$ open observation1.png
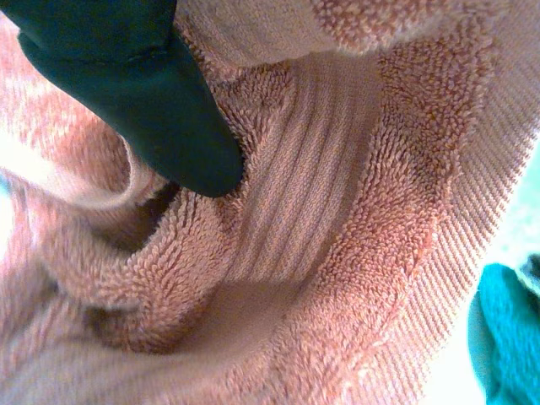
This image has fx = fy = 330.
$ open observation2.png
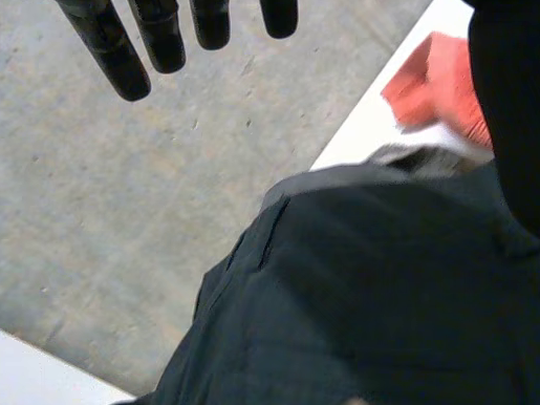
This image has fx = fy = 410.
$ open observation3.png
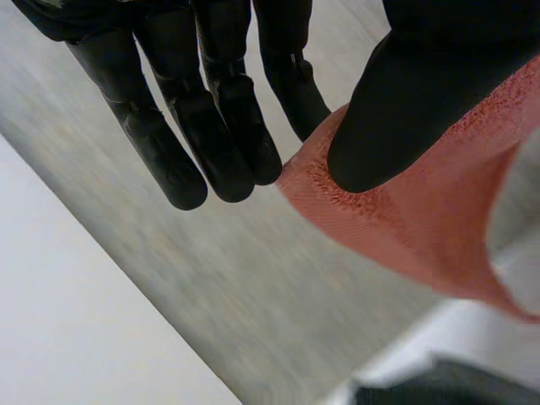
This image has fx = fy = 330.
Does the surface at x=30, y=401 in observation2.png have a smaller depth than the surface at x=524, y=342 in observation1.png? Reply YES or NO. NO.
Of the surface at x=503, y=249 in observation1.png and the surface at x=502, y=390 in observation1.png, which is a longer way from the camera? The surface at x=503, y=249 in observation1.png.
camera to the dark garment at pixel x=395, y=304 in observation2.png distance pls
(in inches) Around 7.0 inches.
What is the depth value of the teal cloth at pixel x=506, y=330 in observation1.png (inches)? Around 8.9 inches.
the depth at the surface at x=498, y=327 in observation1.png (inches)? Around 9.2 inches.
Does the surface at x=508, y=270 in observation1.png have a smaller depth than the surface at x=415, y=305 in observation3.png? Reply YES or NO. YES.
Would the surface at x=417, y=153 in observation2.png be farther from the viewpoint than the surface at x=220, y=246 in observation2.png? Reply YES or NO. NO.
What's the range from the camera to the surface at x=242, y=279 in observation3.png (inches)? Around 21.8 inches.
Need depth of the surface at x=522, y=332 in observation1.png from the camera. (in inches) Around 8.6 inches.
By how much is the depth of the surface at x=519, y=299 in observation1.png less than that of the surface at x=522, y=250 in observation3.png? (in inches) 9.8 inches.
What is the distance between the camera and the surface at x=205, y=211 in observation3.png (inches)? Around 21.6 inches.
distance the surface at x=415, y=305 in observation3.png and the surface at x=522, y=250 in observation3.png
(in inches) Around 7.2 inches.
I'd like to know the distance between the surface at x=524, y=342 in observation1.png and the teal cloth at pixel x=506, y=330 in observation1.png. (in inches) Around 0.7 inches.
